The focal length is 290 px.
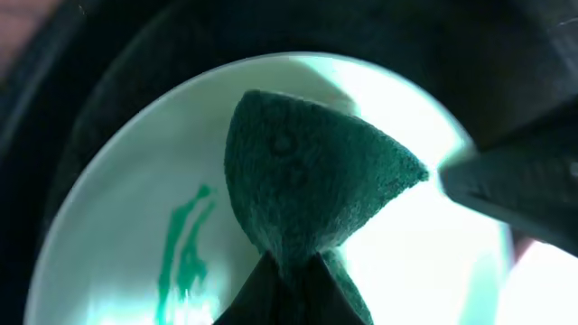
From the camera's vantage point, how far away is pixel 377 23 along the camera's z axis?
145 millimetres

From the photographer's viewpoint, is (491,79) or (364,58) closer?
(364,58)

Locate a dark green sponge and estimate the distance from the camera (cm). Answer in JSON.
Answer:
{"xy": [307, 181], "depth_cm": 8.2}

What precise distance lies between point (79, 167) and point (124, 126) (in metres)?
0.02

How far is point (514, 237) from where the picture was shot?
164mm

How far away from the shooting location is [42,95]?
0.10 meters

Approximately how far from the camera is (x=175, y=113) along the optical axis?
117 millimetres

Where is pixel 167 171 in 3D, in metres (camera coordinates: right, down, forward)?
(-0.050, 0.004, 0.119)

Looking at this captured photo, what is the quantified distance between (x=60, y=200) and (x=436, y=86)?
0.582 ft

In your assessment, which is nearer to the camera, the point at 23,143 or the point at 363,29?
the point at 23,143

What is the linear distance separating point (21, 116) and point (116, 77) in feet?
0.11

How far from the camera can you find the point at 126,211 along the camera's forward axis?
0.12m

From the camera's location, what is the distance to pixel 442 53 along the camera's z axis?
156 mm

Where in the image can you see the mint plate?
(118, 262)

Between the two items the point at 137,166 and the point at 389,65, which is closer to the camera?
the point at 137,166

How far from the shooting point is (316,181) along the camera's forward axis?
83 mm

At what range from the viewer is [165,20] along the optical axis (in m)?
0.12

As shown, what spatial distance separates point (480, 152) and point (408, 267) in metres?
0.06

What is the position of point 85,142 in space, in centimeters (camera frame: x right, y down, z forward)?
(-7.6, -0.8, 10.8)
